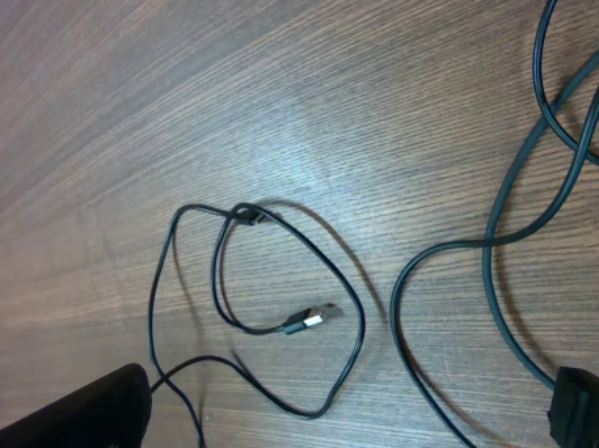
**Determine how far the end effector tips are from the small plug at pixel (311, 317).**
Estimated at 15.8 cm.

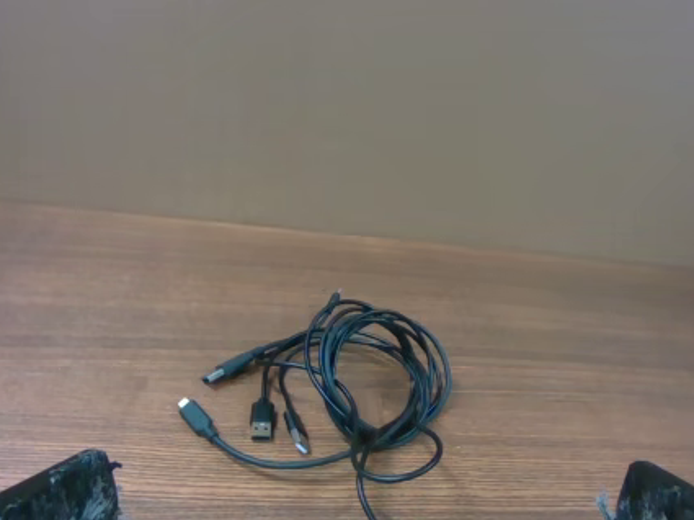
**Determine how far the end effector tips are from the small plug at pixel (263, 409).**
Estimated at 26.1 cm.

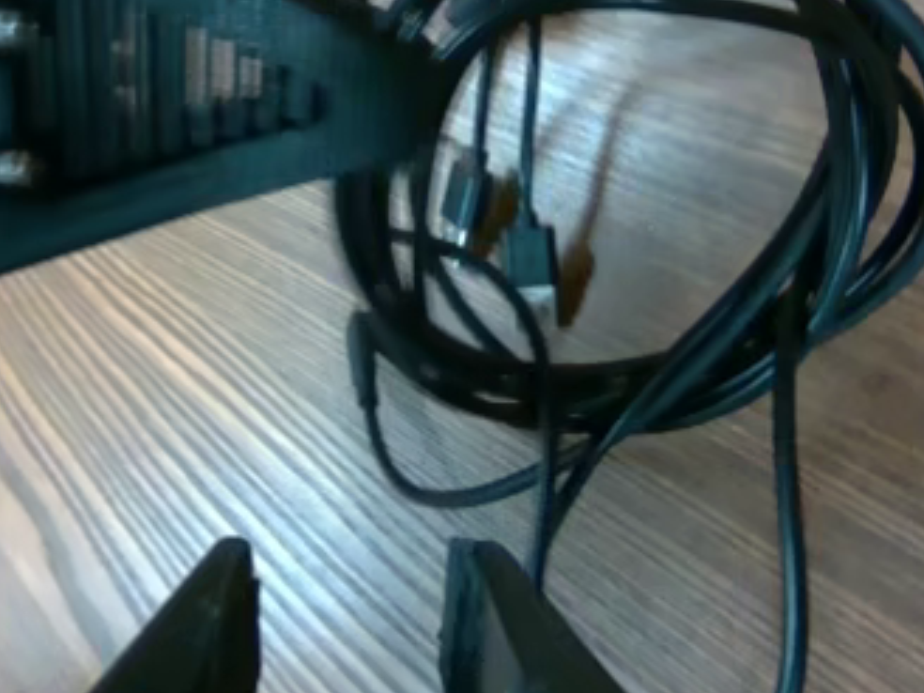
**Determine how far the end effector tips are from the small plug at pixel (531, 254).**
Estimated at 16.2 cm.

